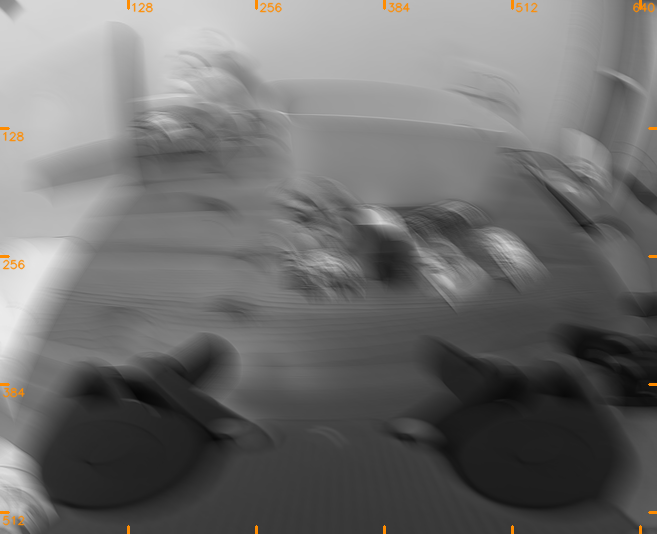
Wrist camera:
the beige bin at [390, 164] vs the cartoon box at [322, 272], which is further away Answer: the beige bin
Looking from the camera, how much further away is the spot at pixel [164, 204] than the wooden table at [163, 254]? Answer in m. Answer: 0.072m
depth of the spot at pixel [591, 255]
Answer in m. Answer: 0.335m
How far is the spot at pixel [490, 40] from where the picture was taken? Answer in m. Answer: 0.519m
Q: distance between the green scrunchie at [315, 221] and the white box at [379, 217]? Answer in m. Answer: 0.075m
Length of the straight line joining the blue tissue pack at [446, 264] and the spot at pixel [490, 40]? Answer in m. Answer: 0.667m
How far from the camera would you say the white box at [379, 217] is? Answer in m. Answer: 0.332m
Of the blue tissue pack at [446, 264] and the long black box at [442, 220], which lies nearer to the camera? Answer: the blue tissue pack
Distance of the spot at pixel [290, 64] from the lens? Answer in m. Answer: 0.573m
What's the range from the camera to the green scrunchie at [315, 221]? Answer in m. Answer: 0.303m
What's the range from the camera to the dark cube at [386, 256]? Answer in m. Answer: 0.262m
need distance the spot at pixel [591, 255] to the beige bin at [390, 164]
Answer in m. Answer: 0.342m
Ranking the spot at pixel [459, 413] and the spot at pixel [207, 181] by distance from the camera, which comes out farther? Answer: the spot at pixel [207, 181]
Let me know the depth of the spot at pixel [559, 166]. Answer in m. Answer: 0.662m
